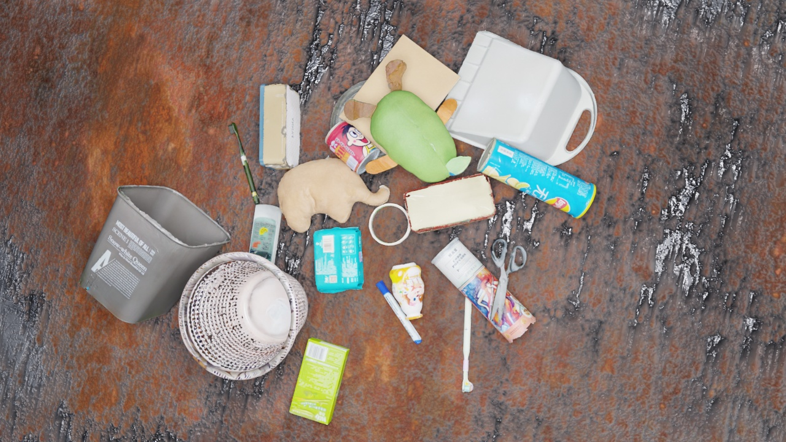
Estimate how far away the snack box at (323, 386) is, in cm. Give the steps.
Edge pixels: (330, 342), (310, 419)
True size across the view ~ 16.2 cm
Size in pixels = sqrt((330 - 310)**2 + (419 - 342)**2) = 80 px
Focal length ~ 560 px
Depth = focal length * true size / size in pixels = 560 * 16.2 / 80 = 113.4 cm
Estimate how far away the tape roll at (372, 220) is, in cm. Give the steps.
Edge pixels: (368, 224), (410, 224)
True size across the view ~ 8.6 cm
Size in pixels = 410 - 368 = 42 px
Depth = focal length * true size / size in pixels = 560 * 8.6 / 42 = 114.7 cm
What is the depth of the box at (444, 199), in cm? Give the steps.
Edge pixels: (407, 214), (493, 195)
True size across the view ~ 17.1 cm
Size in pixels = sqrt((493 - 407)**2 + (214 - 195)**2) = 88 px
Depth = focal length * true size / size in pixels = 560 * 17.1 / 88 = 108.8 cm
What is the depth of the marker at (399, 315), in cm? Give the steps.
Edge pixels: (378, 281), (419, 343)
True size across the view ~ 14.9 cm
Size in pixels = sqrt((419 - 378)**2 + (343 - 281)**2) = 74 px
Depth = focal length * true size / size in pixels = 560 * 14.9 / 74 = 112.8 cm
